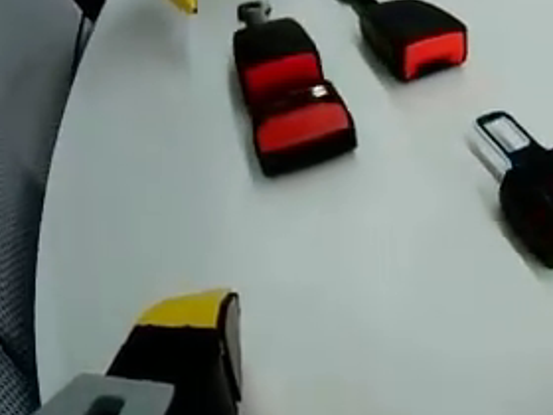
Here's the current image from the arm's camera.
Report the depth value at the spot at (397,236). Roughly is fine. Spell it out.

eighteen centimetres

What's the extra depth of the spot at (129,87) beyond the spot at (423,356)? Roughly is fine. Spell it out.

sixteen centimetres

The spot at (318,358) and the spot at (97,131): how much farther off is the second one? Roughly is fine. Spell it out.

twelve centimetres

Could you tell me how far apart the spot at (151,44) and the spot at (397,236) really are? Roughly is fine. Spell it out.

twenty-eight centimetres

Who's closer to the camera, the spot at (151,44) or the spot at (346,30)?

the spot at (346,30)

